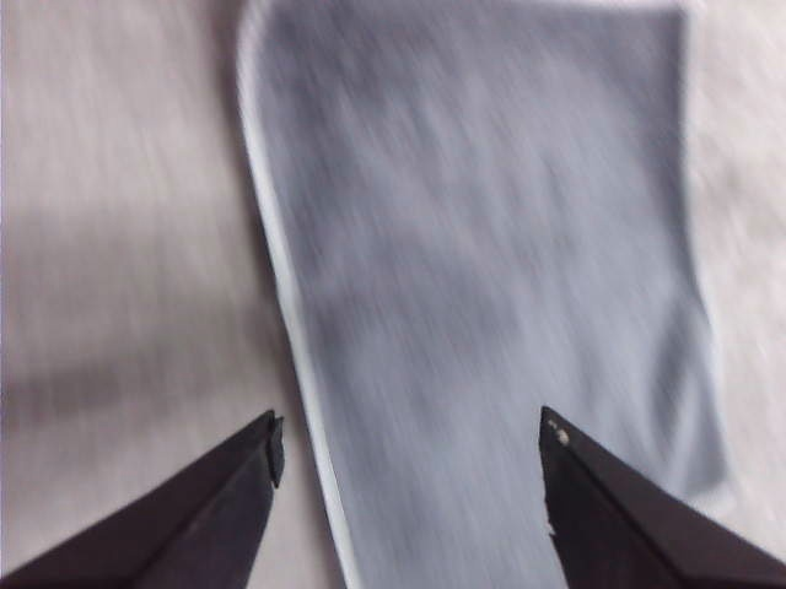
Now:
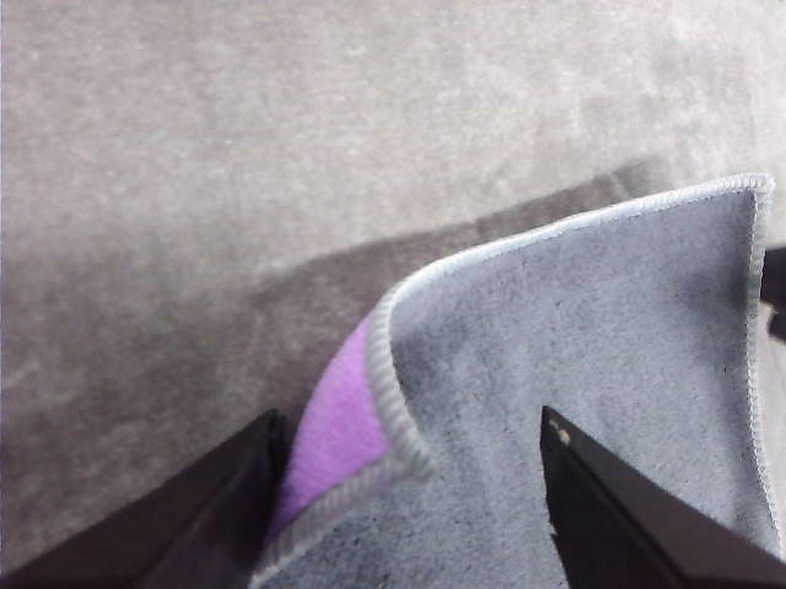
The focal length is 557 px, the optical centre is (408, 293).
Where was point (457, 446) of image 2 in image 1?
[418, 122]
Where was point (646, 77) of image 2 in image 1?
out of view
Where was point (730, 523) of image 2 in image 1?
[662, 309]
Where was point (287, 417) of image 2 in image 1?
on the gripper
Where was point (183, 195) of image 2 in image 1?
out of view
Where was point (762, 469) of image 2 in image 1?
[698, 284]
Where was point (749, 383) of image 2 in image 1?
[689, 209]
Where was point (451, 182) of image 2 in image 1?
out of view
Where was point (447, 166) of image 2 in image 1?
out of view
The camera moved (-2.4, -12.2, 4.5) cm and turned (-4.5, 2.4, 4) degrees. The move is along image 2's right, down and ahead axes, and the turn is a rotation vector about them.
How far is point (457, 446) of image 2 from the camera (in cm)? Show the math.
Match in image 1: (418, 122)
Lens distortion: small
With the camera's turn undone = (418, 122) rotated by (4.5, -2.4, -4) degrees = (381, 73)
Parallax in y = 73 - 446 = -373 px
Pixels from centre = 73 - 293 = -220 px
Depth = (focal length × move down - pixels from centre × move ahead) / parallax = (557 × (-12.2) - (-220) × 4.5) / (-373) = (-6795.4 - (-990)) / (-373) = -5805.4 / (-373) = 15.6 cm
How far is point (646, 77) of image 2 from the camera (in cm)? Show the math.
Match in image 1: out of view, so can't triangulate
Depth by eye ≈ 23.8 cm
